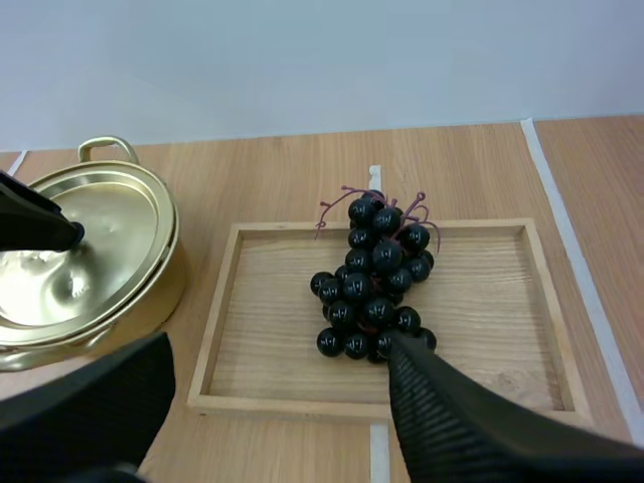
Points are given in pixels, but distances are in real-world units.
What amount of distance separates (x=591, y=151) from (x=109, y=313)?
446 mm

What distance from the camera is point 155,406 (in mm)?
105

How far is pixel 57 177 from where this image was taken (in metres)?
0.341

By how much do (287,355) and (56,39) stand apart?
37.1cm

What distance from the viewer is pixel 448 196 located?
37.0 cm

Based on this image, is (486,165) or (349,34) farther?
(486,165)

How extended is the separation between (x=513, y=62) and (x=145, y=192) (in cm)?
35.4

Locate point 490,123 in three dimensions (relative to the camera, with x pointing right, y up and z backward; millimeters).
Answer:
(180, 132, -420)

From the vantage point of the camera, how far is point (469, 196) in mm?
367

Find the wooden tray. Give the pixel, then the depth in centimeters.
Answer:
[483,332], 28.6 centimeters

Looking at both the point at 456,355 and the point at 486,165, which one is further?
the point at 486,165

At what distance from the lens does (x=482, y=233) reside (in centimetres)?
32.7

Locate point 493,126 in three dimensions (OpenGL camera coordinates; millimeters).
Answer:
(181, 128, -416)

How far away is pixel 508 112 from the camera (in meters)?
0.408

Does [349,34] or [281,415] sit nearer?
[281,415]

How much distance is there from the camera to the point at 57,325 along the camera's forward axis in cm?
26.1

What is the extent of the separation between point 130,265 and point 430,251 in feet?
0.775

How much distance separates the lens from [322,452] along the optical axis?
26.2 centimetres
